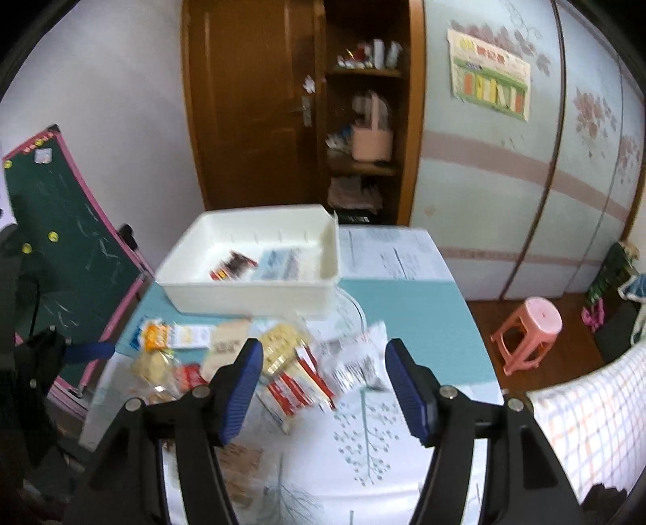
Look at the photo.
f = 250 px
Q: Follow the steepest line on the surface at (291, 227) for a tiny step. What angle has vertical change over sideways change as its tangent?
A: about 87 degrees
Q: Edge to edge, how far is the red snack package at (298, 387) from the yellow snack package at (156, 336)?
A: about 115mm
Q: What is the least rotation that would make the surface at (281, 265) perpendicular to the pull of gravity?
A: about 15 degrees
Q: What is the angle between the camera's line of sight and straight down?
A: about 53 degrees
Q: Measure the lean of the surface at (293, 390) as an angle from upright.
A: about 72 degrees
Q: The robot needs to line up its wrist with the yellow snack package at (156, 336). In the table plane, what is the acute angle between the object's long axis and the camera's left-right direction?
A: about 13 degrees
